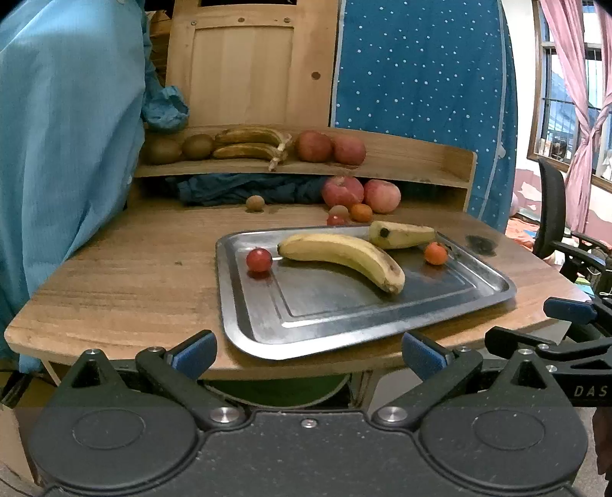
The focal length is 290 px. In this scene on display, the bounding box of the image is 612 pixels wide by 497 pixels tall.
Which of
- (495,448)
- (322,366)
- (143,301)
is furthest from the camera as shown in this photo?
(143,301)

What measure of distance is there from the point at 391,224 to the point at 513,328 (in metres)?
0.168

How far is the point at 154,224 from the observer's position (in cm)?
37.6

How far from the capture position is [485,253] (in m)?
0.370

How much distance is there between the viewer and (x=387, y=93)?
1.745ft

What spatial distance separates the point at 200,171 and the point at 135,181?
0.429 ft

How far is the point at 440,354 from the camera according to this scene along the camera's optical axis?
0.323 ft

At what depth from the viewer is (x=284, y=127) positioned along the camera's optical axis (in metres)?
0.520

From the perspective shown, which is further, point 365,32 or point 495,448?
point 365,32

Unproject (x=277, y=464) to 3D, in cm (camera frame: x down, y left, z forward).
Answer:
(3.6, 0.6, 4.3)

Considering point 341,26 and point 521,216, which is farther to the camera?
point 521,216

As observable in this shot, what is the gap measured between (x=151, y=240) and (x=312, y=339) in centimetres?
25.3

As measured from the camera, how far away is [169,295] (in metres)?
0.234

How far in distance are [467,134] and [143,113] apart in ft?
2.323

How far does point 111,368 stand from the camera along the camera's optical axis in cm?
6.8

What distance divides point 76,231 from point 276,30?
515mm

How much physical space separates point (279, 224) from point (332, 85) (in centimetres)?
34.7

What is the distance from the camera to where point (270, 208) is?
18.43 inches

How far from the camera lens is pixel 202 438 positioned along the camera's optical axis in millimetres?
48

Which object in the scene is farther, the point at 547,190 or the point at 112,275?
the point at 547,190

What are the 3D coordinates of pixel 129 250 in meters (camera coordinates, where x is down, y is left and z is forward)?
(-0.016, 0.216, 0.298)

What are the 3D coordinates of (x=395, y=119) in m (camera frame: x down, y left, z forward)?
(-0.327, -0.197, 0.571)

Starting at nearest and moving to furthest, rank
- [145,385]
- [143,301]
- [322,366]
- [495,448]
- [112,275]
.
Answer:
[495,448] → [145,385] → [322,366] → [143,301] → [112,275]
